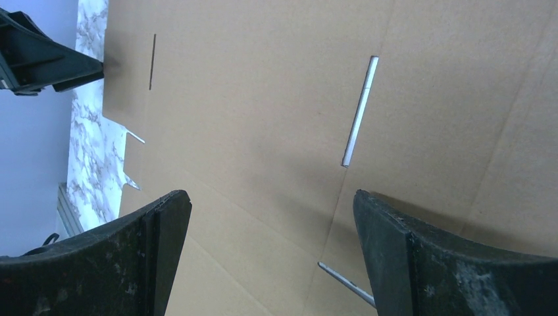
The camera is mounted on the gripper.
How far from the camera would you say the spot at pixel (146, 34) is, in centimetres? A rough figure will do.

32 cm.

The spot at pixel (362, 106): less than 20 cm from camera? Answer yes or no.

Yes.

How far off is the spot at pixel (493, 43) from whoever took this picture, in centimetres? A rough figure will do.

11 cm.

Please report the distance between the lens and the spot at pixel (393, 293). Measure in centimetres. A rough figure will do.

10 cm.

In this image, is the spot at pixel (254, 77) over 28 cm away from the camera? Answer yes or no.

No.

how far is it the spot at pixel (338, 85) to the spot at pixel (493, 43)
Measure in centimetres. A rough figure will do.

7 cm.

